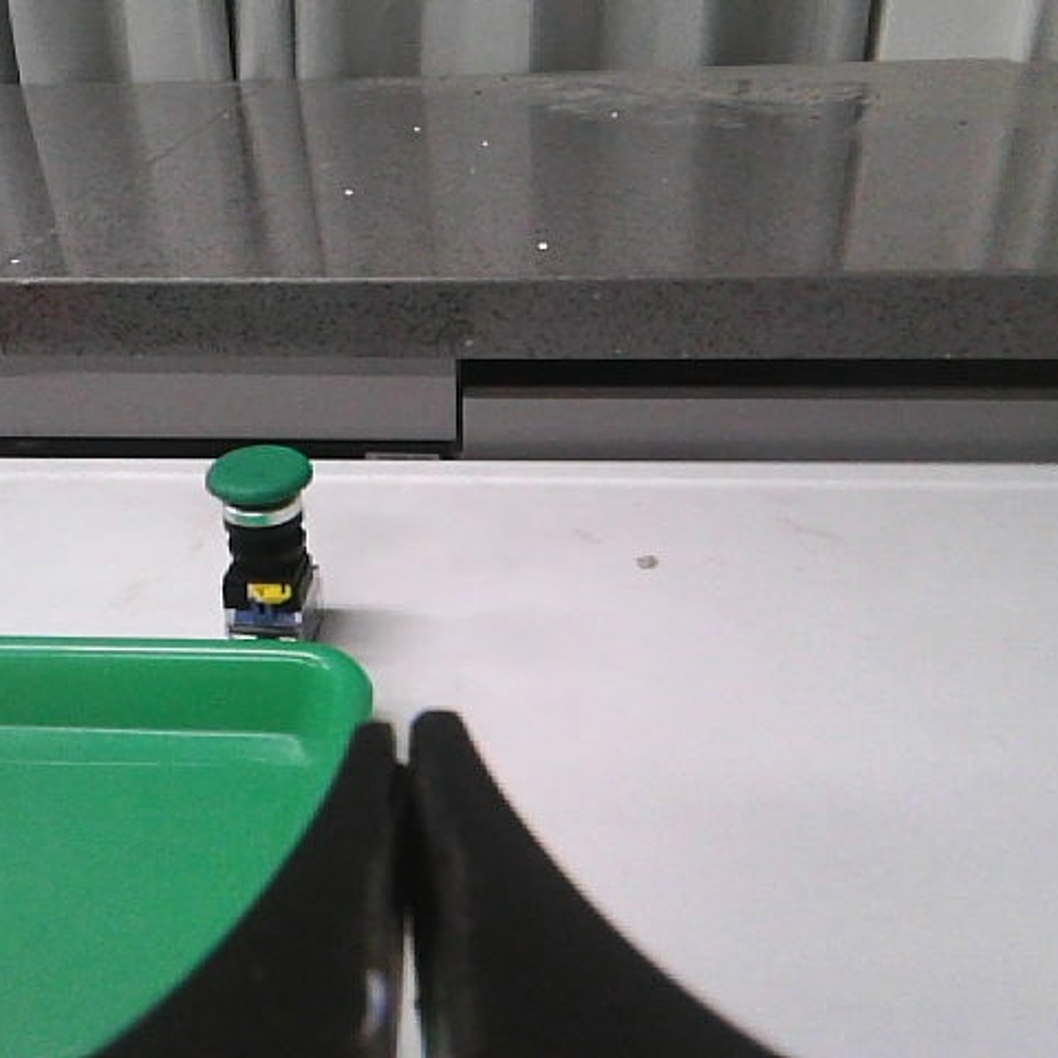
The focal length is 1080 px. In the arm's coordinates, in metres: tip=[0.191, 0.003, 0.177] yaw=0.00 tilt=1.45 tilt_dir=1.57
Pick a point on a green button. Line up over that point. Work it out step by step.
Green button: at (267, 538)
Spot straight below the gripper: below the picture
Offset right in the picture: about -0.054 m
Offset up in the picture: about 0.250 m
Picture right, in the arm's axes = (cos(yaw), sin(yaw)) = (cos(0.00), sin(0.00)) = (1.000, 0.000)
Picture up, in the arm's axes = (-sin(yaw), cos(yaw)) = (0.000, 1.000)
Move = offset right * picture right + offset up * picture up = -0.054 * (1.000, 0.000) + 0.250 * (0.000, 1.000) = (-0.054, 0.250) m
Goal = tip + move = (0.191, 0.003) + (-0.054, 0.250) = (0.137, 0.253) m
Length of the move = sqrt((-0.054)^2 + 0.250^2) = 0.256 m
Lined up before moving (within 0.02 m)? 0.256 >= 0.02, so no
